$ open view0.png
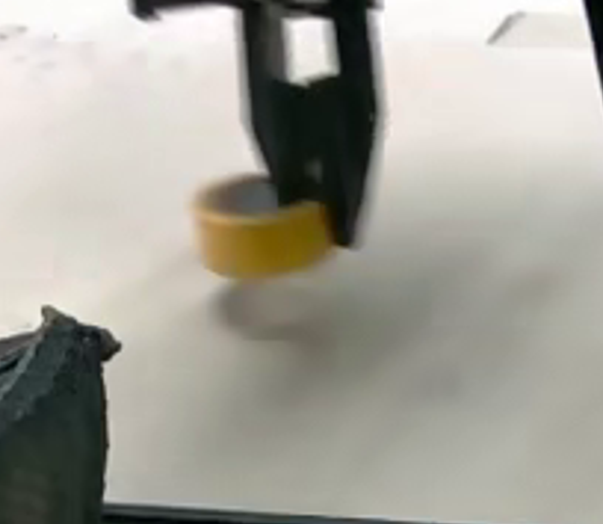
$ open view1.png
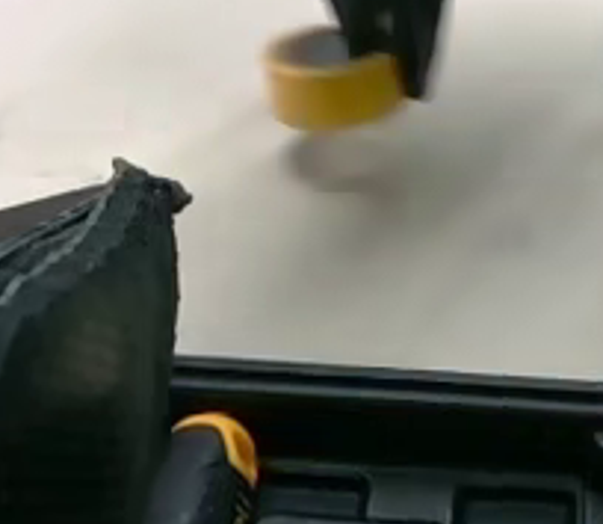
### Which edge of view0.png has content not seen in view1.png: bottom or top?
Top

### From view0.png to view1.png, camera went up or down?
Down

